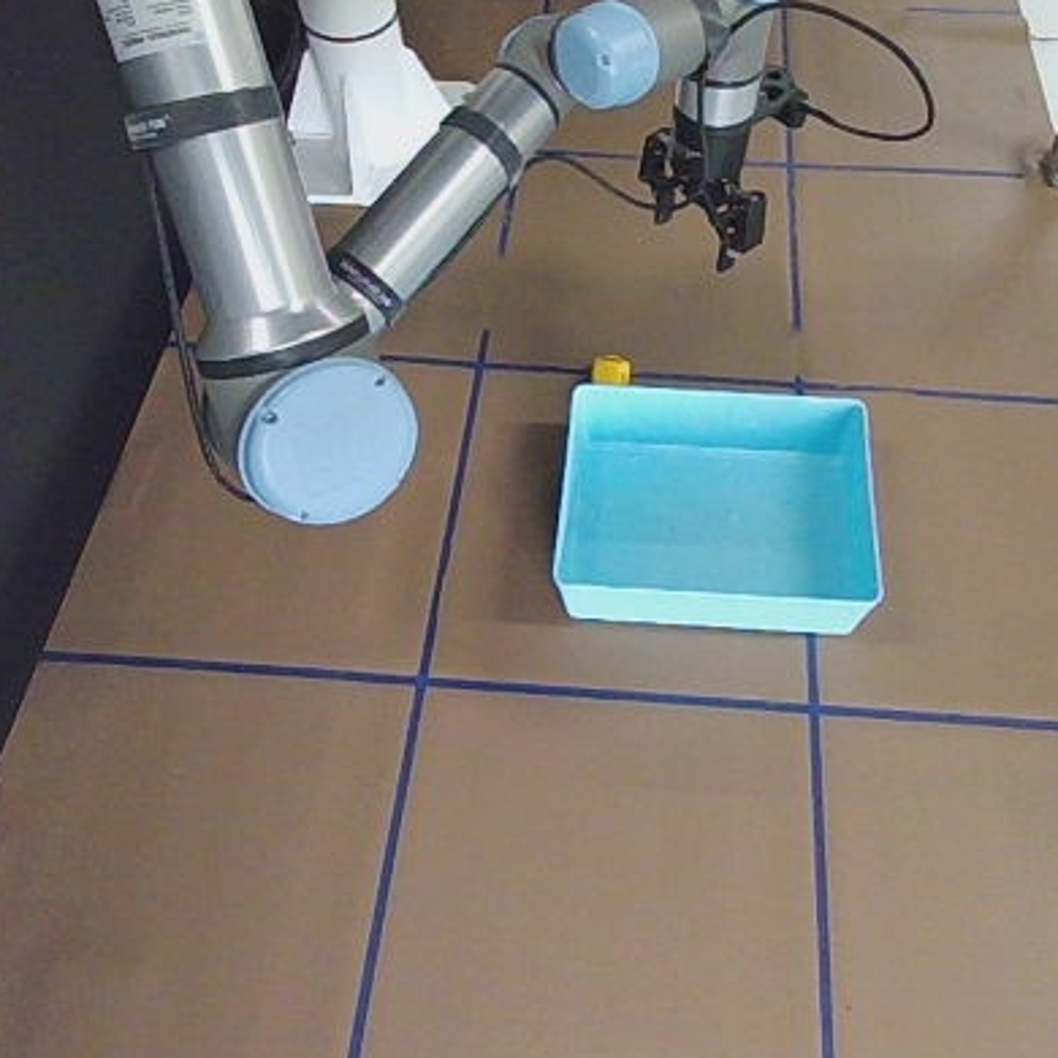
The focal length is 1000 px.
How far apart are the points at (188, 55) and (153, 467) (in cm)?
69.9
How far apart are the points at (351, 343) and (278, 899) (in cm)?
56.4
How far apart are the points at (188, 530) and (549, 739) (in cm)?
47.0
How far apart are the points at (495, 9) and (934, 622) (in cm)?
122.0
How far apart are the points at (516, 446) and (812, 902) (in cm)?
57.0
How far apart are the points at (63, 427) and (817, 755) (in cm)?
96.1
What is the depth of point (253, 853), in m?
0.931
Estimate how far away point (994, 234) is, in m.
1.391
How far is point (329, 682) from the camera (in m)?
1.023
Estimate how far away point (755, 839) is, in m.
0.937
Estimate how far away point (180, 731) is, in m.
0.997
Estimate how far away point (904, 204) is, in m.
1.425
